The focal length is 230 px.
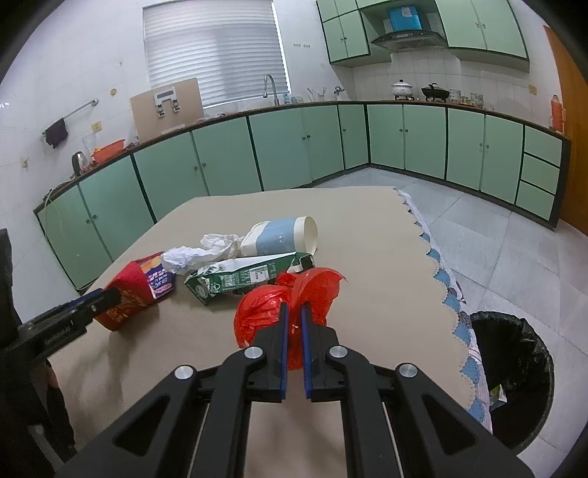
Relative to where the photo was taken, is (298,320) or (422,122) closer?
(298,320)

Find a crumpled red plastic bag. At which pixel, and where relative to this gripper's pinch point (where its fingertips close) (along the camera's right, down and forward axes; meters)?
[264,305], offset (-0.017, -0.007, -0.011)

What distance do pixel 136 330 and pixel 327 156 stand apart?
2.114 metres

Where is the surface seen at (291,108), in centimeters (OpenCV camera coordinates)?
(-2.9, -117.1, 160.3)

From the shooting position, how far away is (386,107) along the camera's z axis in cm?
184.7

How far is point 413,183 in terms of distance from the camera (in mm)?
1831

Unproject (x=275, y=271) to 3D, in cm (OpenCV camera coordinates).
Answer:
(-1.7, 2.0, 20.4)

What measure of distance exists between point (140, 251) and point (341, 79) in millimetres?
3112

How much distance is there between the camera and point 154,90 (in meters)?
1.127

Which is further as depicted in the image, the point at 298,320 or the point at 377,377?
the point at 298,320

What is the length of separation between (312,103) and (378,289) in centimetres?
200.3

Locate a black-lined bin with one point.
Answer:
(511, 371)

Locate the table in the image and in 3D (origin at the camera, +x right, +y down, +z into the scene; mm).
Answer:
(368, 264), at (84, 17, 250)

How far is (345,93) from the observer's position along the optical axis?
2.395 m

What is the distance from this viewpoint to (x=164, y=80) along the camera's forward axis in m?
1.316

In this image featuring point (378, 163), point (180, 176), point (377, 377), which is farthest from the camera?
point (378, 163)

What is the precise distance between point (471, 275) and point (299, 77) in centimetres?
253.1

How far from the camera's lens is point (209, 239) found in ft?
0.884

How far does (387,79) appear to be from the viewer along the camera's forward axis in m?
2.044

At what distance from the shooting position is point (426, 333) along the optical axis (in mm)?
160
